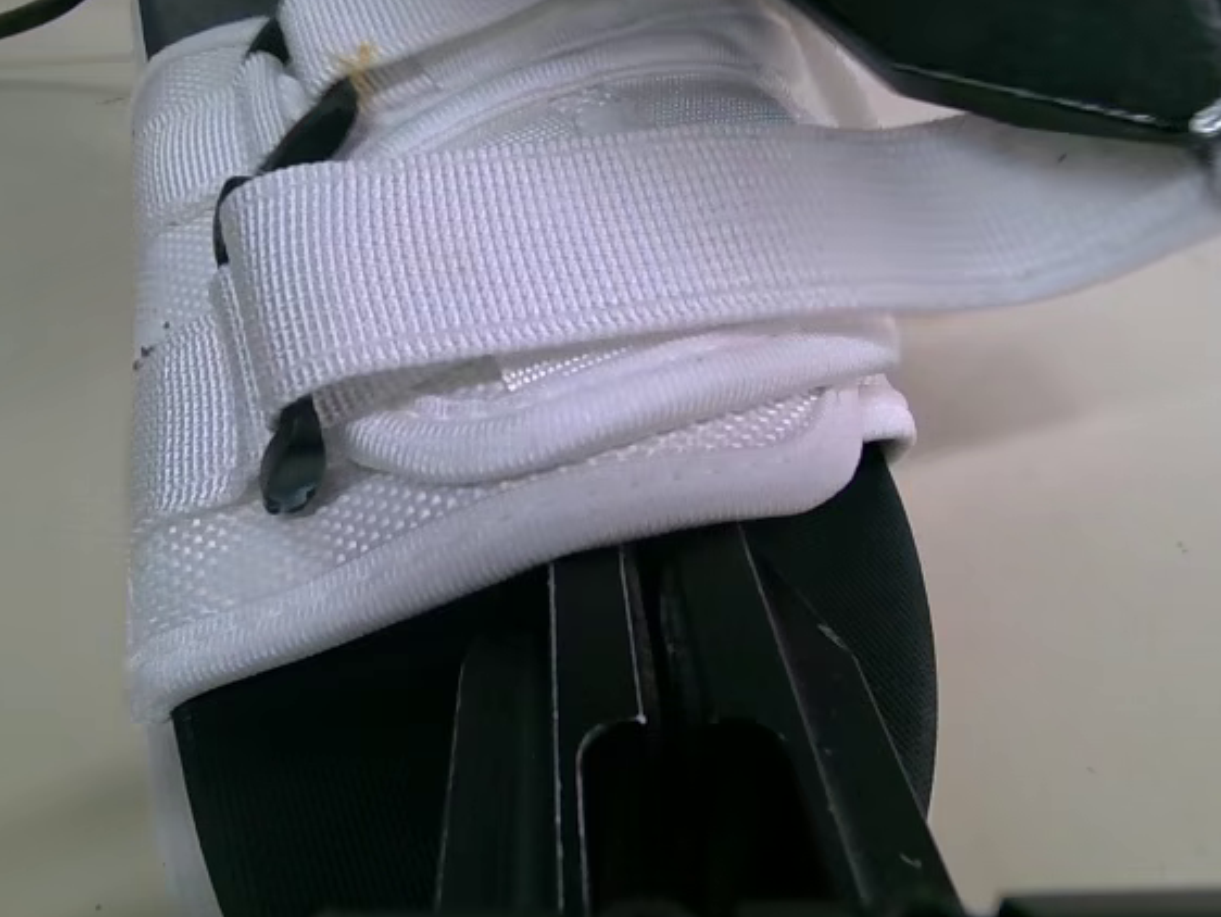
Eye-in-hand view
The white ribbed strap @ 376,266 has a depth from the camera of 8.0 cm.
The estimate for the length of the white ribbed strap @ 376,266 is 9.2 cm.
